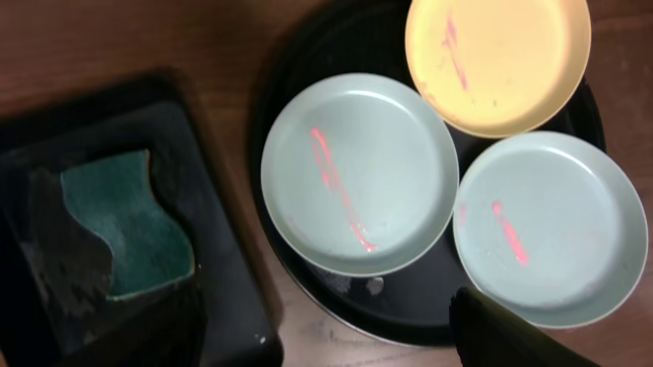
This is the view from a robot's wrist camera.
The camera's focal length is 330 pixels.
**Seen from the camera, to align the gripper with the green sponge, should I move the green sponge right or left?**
right

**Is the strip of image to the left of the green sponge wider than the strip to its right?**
no

